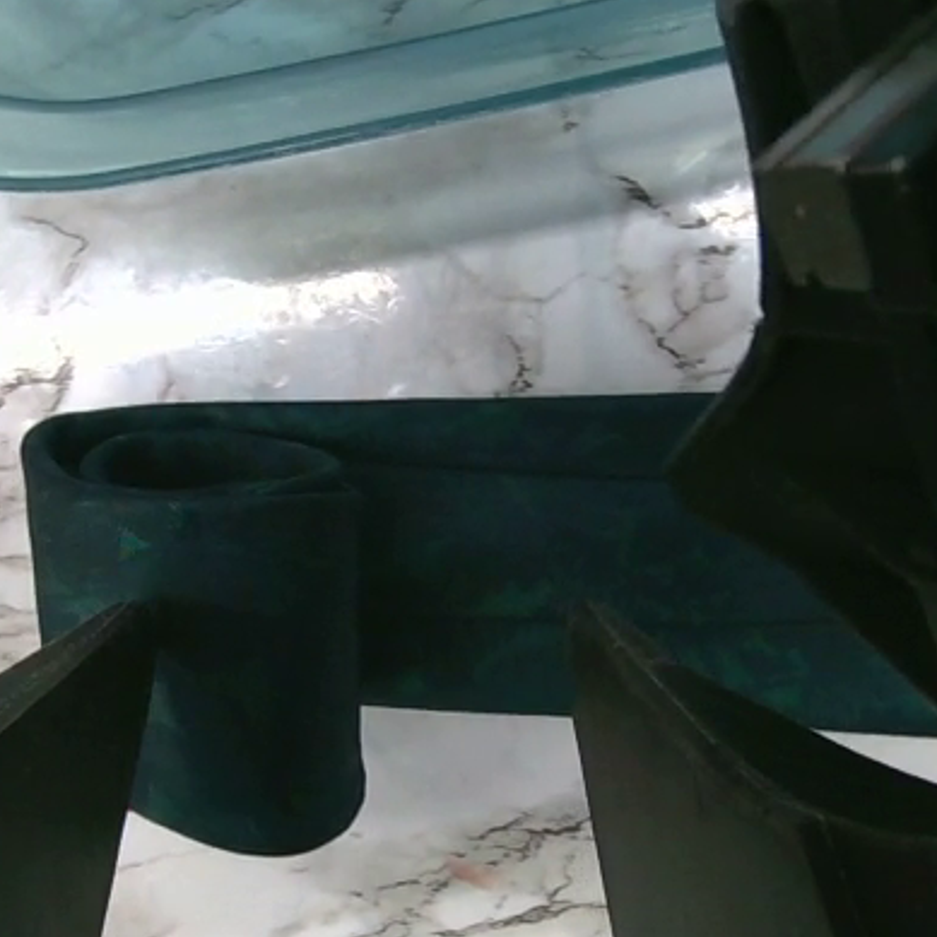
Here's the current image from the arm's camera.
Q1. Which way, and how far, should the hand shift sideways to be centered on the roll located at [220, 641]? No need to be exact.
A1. 2 cm to the left

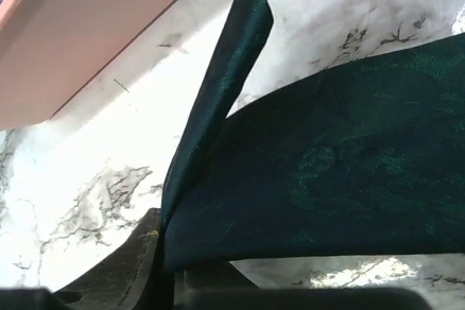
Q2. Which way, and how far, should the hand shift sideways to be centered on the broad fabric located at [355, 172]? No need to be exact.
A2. 6 cm to the right

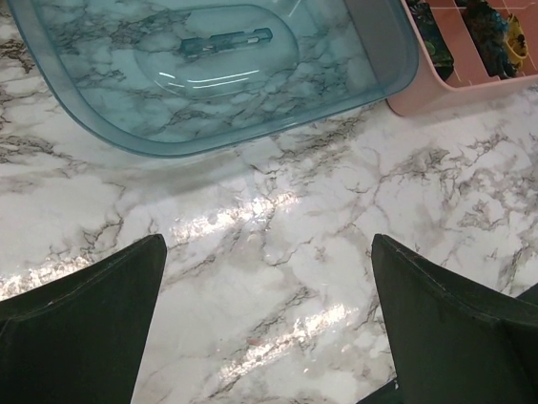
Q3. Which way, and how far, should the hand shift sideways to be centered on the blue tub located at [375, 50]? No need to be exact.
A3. 12 cm to the right

